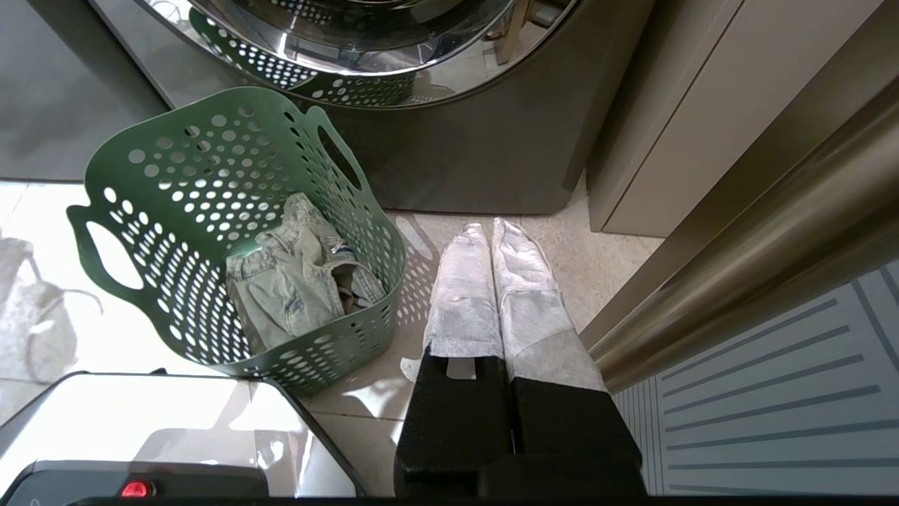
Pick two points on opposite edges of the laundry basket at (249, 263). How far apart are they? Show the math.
Physical span ≈ 43.5 cm
Opposite edges: (162, 114), (322, 389)
Span in pixels = √((322 - 162)² + (389 - 114)²) = 318 px
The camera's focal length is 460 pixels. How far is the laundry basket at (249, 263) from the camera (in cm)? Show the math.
Distance from the camera = focal length · physical span / span in pixels = 460 · 43.5 / 318 = 62.9 cm
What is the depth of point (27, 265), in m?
0.838
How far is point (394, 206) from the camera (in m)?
0.857
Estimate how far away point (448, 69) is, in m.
0.539
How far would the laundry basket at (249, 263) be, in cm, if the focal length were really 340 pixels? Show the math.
Distance from the camera = focal length · physical span / span in pixels = 340 · 43.5 / 318 = 46.5 cm
